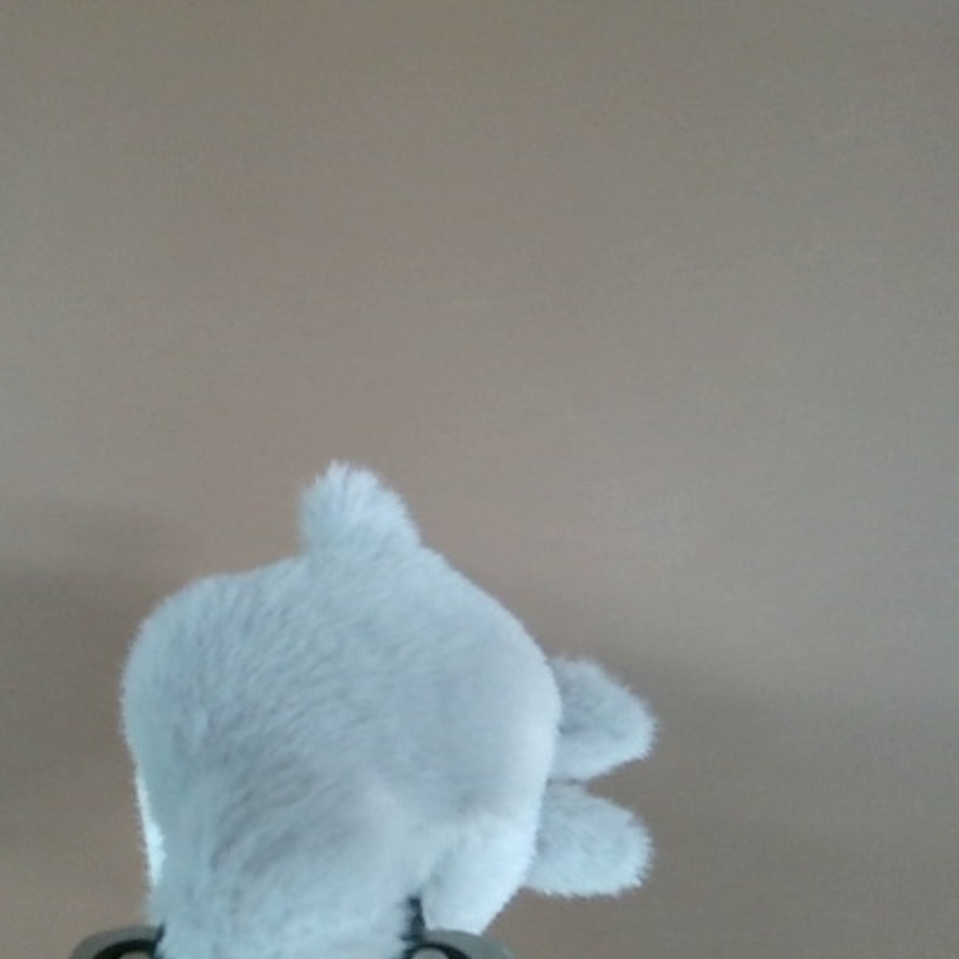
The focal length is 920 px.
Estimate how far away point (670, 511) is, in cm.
32.8
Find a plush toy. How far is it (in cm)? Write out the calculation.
Location: (357, 741)
Edges: (161, 934), (528, 639)
Span in pixels = √((528 - 161)² + (934 - 639)²) = 471 px
Physical span ≈ 7.2 cm
Depth = focal length · physical span / span in pixels = 920 · 7.2 / 471 = 14.1 cm
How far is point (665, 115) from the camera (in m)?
0.32
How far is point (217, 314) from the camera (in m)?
0.30
